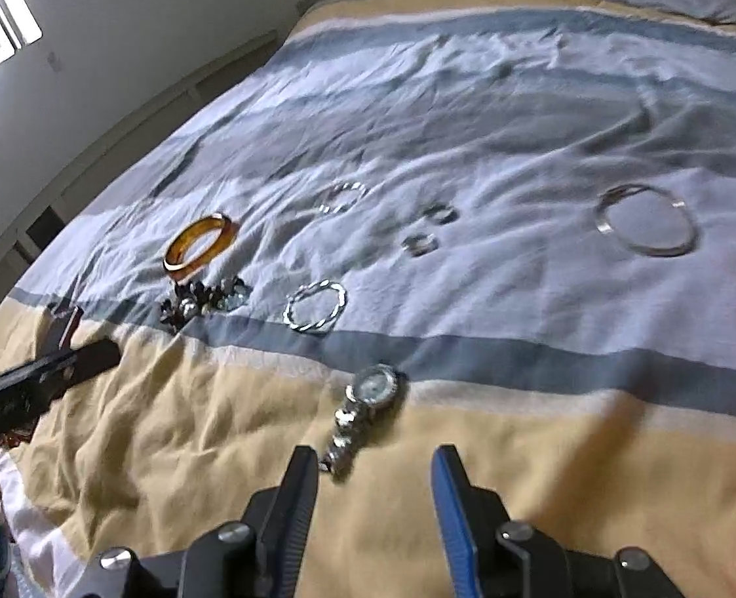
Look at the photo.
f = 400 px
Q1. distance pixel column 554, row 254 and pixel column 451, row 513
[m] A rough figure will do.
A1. about 0.16 metres

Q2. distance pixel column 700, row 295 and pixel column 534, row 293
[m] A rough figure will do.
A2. about 0.09 metres

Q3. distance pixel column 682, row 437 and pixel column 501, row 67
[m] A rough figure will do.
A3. about 0.50 metres

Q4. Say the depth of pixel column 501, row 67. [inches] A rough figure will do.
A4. about 18 inches

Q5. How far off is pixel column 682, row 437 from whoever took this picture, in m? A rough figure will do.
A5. about 0.12 metres

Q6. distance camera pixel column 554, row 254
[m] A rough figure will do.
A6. about 0.20 metres

